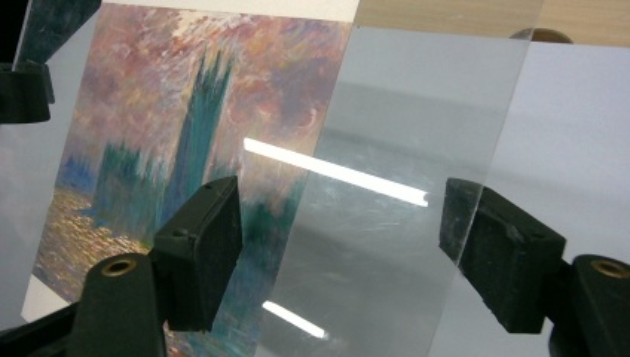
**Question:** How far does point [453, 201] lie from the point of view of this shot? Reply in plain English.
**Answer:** It's about 79 mm away.

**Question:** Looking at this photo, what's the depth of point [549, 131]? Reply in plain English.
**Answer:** 210 mm.

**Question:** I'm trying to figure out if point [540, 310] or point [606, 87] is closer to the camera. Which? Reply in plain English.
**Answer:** Point [540, 310], I think.

